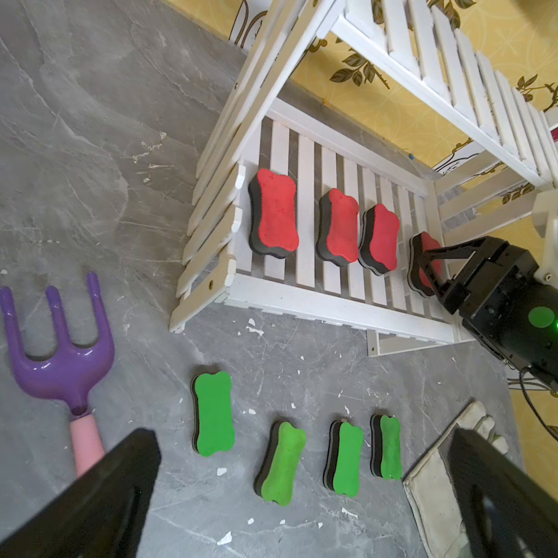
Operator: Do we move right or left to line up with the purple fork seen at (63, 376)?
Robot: left
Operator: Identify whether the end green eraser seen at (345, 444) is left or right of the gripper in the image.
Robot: right
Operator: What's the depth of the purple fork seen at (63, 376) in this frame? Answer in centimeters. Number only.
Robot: 26.6
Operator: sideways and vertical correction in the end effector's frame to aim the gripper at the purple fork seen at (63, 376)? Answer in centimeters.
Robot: 20.3 left, 10.8 down
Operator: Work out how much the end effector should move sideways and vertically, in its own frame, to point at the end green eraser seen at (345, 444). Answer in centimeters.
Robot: 5.6 right, 26.2 down
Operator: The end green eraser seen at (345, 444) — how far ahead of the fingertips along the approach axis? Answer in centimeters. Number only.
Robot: 18.7
